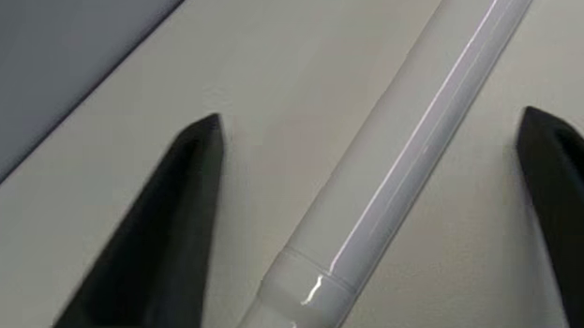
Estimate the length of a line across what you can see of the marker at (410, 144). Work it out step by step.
True size: about 1.7 cm
Opposite edges: (366, 118), (438, 161)
Size in pixels = sqrt((438 - 366)^2 + (161 - 118)^2) = 84 px
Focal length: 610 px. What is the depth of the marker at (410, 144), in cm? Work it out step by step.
Distance = focal length * true size / size in pixels = 610 * 1.7 / 84 = 12.3 cm
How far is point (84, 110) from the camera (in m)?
0.141
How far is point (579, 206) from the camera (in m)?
0.099
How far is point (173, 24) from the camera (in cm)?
14.9
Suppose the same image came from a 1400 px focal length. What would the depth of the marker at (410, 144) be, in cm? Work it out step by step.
Distance = focal length * true size / size in pixels = 1400 * 1.7 / 84 = 28.3 cm
